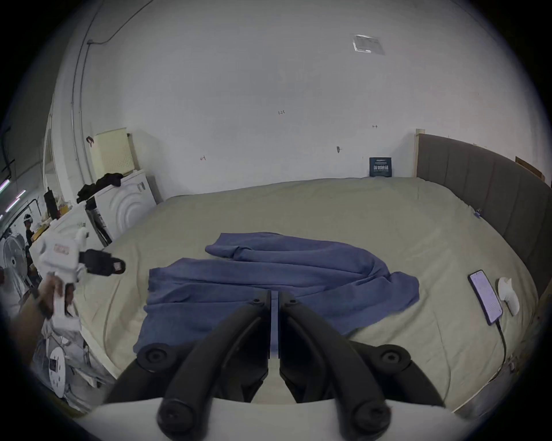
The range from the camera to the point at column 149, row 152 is one thousand one hundred thirty-four millimetres.
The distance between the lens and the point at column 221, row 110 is nine hundred twenty-two millimetres.
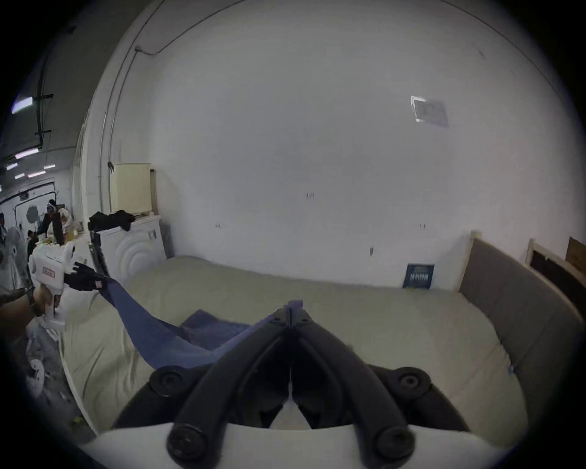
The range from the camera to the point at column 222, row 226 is one thousand one hundred ten millimetres.
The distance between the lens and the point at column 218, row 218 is one thousand one hundred six millimetres.
